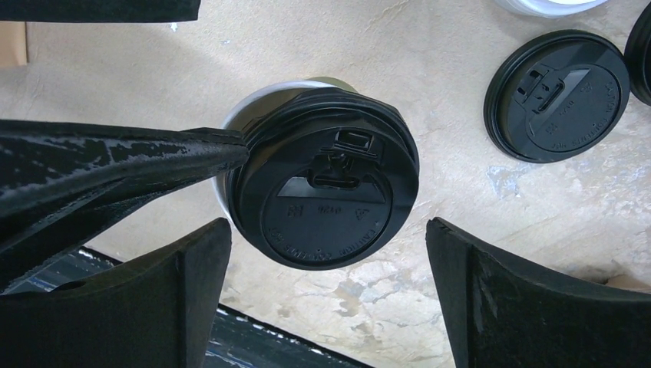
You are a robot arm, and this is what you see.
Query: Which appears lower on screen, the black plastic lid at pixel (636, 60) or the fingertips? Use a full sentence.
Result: In the photo, the fingertips appear lower than the black plastic lid at pixel (636, 60).
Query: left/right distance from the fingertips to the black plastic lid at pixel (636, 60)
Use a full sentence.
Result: To line the gripper up with the black plastic lid at pixel (636, 60), it needs to move 0.196 m right.
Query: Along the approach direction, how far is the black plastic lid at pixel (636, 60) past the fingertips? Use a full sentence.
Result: The gripper's remaining advance to be level with the black plastic lid at pixel (636, 60) is 0.114 m.
